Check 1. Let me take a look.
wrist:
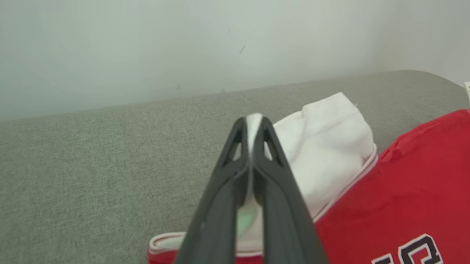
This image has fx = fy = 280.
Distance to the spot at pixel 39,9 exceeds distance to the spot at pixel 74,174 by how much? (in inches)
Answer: Around 4.7 inches.
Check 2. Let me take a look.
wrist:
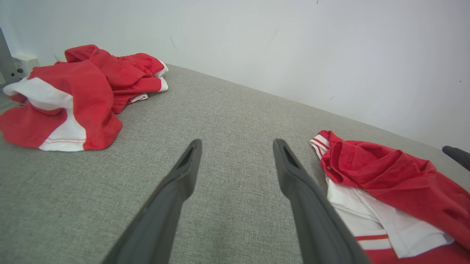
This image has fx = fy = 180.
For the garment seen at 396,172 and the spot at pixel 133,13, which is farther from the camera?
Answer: The spot at pixel 133,13.
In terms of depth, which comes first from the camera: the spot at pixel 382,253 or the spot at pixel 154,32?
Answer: The spot at pixel 382,253.
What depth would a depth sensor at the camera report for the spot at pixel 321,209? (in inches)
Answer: Around 2.5 inches.
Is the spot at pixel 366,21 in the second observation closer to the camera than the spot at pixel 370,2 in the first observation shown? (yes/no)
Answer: Yes.
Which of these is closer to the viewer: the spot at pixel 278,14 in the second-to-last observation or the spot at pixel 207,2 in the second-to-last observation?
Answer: The spot at pixel 207,2 in the second-to-last observation.
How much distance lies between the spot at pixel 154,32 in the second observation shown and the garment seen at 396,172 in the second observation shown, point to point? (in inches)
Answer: Around 26.4 inches.
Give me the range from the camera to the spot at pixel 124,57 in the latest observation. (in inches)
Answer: Around 12.4 inches.
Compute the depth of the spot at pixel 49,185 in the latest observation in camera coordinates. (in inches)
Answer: Around 6.0 inches.
